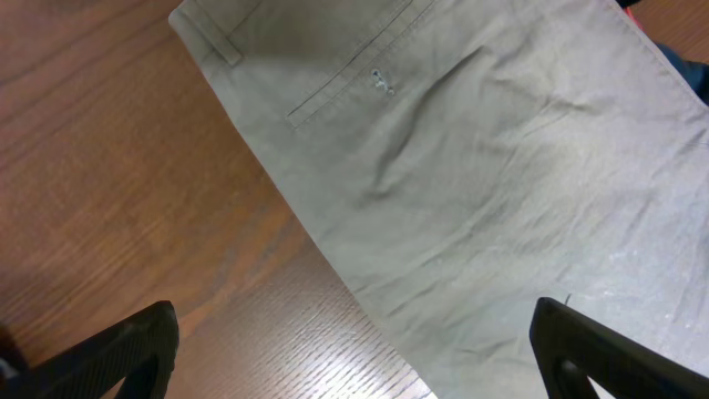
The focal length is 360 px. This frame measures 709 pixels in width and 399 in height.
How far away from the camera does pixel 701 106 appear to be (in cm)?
26.7

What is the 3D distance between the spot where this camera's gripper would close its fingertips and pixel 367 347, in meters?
0.218

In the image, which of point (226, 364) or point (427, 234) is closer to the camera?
point (427, 234)

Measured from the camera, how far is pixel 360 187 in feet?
0.840

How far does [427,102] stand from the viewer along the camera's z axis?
24.9cm

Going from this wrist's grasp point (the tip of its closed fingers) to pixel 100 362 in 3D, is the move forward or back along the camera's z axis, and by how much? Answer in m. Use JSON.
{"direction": "back", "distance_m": 0.026}

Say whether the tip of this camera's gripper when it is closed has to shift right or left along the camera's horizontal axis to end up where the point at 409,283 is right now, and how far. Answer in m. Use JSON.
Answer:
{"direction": "right", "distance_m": 0.044}

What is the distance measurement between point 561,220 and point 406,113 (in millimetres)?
139

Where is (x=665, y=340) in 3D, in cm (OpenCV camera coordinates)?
(24.9, 11.3, 28.2)

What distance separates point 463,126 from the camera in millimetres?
250

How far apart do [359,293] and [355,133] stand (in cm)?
12.1

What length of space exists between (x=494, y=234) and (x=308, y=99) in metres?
0.165

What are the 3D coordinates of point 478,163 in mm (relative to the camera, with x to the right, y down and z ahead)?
(89, -24, 252)

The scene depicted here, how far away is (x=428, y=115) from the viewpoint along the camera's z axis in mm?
249

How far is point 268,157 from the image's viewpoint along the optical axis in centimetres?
26.3

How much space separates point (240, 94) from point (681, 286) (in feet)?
1.206

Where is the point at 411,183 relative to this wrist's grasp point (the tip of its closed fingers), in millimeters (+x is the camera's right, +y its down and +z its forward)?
(43, -45, 158)

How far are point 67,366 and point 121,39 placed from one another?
0.296 m

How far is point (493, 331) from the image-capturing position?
10.76 inches

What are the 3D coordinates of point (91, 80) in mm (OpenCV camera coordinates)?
(-204, -92, 279)

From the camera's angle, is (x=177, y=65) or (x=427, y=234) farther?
(x=177, y=65)

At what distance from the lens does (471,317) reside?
27.2 centimetres

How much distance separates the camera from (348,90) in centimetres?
25.1

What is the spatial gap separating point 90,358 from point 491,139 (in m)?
0.246

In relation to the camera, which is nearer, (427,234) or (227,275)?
(427,234)
